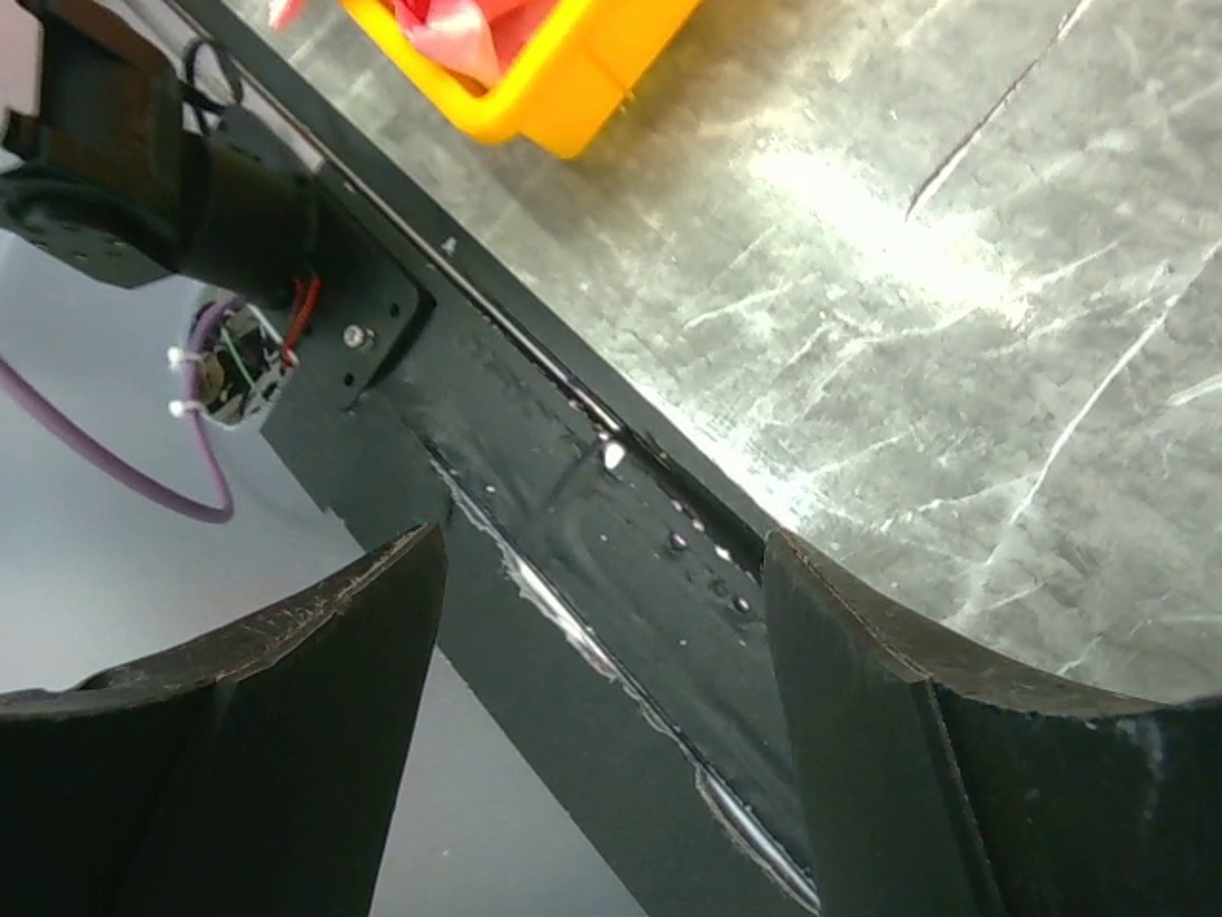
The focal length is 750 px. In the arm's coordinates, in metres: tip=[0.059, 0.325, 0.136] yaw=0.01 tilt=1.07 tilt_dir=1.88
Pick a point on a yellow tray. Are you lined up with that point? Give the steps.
Yellow tray: at (579, 67)
Spot straight below the gripper: (790, 546)
Gap right in the picture ≈ -0.058 m
Gap up in the picture ≈ 0.171 m
Picture right, in the arm's axes = (cos(yaw), sin(yaw)) = (cos(0.01), sin(0.01)) = (1.000, 0.010)
Picture up, in the arm's axes = (-sin(yaw), cos(yaw)) = (-0.010, 1.000)
Move = gap right × picture right + gap up × picture up = -0.058 × (1.000, 0.010) + 0.171 × (-0.010, 1.000) = (-0.060, 0.170) m
Target = tip + move = (0.059, 0.325) + (-0.060, 0.170) = (-0.001, 0.495) m
Length of the move = √((-0.060)² + 0.170²) = 0.180 m
Lined up (within 0.02 m)? 0.180 ≥ 0.02, so no
